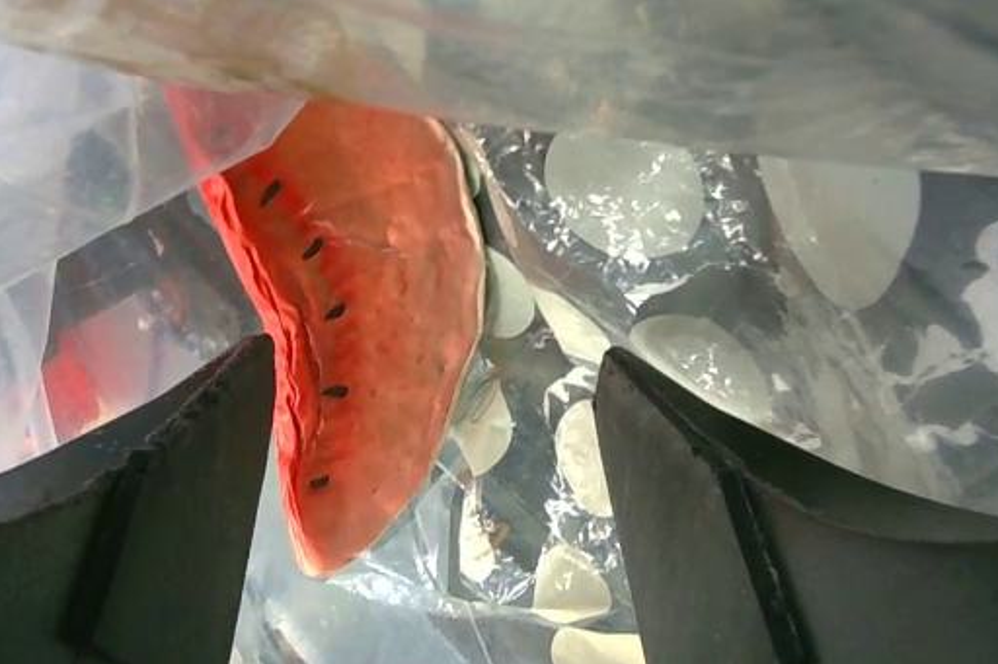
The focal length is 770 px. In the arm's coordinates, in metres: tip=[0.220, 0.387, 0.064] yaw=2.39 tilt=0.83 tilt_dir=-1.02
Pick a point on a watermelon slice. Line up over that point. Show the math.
Watermelon slice: at (347, 228)
Going straight down, the gripper lands at: (593, 239)
Offset right in the picture ≈ -0.056 m
Offset up in the picture ≈ -0.011 m
Picture right, in the arm's axes = (cos(yaw), sin(yaw)) = (cos(2.39), sin(2.39)) = (-0.731, 0.683)
Picture up, in the arm's axes = (-sin(yaw), cos(yaw)) = (-0.683, -0.731)
Move = offset right * picture right + offset up * picture up = -0.056 * (-0.731, 0.683) + (-0.011) * (-0.683, -0.731) = (0.048, -0.030) m
New position = tip + move = (0.220, 0.387) + (0.048, -0.030) = (0.268, 0.357) m
Distance to move = sqrt(0.048^2 + (-0.030)^2) = 0.057 m
Lined up before moving (within 0.02 m)? 0.057 >= 0.02, so no
